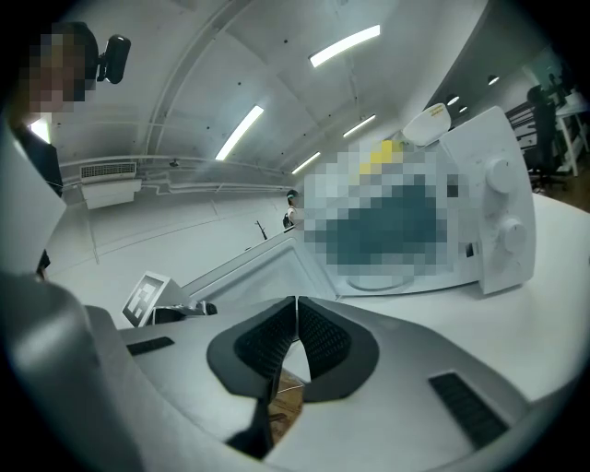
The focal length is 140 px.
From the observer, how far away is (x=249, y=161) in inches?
155.71

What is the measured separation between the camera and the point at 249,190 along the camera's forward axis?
426.1 cm

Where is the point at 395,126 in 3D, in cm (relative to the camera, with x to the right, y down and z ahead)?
(306.1, -329.7, 316.0)

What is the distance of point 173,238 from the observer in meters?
2.387

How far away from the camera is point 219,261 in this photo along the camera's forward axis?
2.959m

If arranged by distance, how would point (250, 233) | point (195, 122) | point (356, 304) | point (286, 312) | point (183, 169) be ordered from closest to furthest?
point (286, 312) < point (356, 304) < point (195, 122) < point (183, 169) < point (250, 233)

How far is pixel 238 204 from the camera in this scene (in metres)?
3.903

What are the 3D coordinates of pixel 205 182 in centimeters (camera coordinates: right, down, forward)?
(-221.0, -123.1, 292.0)

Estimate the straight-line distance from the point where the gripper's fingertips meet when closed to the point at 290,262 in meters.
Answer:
0.232

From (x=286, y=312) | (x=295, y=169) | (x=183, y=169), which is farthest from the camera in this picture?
(x=295, y=169)

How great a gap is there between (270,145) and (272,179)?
4.609 ft

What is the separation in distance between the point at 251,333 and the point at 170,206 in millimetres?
3808

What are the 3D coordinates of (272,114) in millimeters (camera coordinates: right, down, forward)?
(-558, -2754, 2656)

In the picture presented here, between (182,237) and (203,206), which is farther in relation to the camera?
(203,206)

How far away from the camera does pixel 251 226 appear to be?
395.0cm

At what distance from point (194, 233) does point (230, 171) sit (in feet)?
6.667

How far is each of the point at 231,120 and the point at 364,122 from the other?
3899 millimetres

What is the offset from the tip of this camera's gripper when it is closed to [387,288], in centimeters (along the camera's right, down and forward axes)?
(19.5, 6.1, 14.0)

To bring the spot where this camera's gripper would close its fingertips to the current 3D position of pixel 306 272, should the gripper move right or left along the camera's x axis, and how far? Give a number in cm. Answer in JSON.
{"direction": "right", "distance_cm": 3.3}

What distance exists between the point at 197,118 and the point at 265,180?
288.7 cm

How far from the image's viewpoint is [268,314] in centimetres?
7.7

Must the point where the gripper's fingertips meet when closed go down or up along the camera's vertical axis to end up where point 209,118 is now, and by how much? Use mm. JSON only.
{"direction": "up", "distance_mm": 2262}

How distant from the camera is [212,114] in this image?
1937 millimetres

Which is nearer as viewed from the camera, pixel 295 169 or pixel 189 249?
pixel 189 249

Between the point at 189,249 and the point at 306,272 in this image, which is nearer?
the point at 306,272

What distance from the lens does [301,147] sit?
442.4 centimetres

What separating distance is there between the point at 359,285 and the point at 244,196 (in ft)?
14.504
